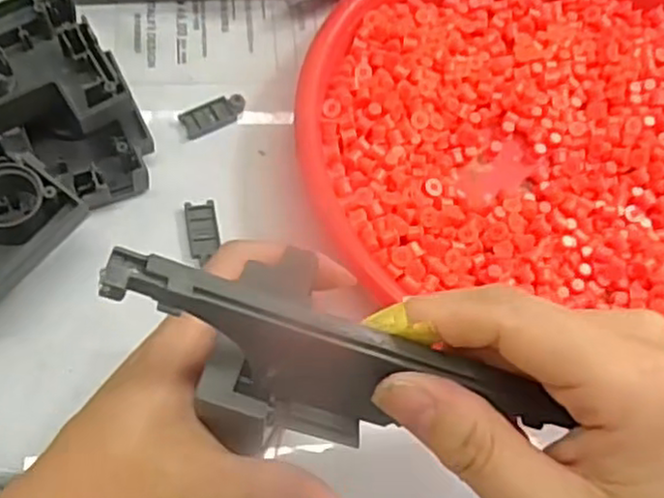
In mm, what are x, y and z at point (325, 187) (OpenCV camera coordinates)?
(-5, -29, 329)

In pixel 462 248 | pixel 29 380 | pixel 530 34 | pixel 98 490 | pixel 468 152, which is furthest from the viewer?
pixel 530 34

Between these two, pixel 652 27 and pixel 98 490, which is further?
pixel 652 27

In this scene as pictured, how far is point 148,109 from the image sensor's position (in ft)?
1.188

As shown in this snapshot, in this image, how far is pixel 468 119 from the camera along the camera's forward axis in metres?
0.376

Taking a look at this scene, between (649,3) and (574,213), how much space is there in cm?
14.1

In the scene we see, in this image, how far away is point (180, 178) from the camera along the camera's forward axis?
0.350 metres

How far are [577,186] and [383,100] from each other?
0.107 metres

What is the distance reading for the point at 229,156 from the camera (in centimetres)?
35.9

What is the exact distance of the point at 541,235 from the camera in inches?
13.84

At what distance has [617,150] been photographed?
37.5 cm

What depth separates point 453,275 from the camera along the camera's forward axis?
0.330 metres

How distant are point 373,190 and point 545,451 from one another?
0.184m

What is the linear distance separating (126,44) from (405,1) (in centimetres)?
15.7

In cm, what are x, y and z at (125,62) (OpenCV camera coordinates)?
(-11.4, -10.2, 37.3)

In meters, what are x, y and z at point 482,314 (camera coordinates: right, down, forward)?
(0.036, 0.016, 0.175)

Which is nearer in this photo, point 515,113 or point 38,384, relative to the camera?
point 38,384

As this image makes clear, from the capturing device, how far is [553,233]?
352 millimetres

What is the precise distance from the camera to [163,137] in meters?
0.357

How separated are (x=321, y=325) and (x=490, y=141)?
0.228 meters

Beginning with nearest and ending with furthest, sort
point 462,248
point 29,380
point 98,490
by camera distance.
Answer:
1. point 98,490
2. point 29,380
3. point 462,248

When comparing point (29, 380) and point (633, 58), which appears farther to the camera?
point (633, 58)
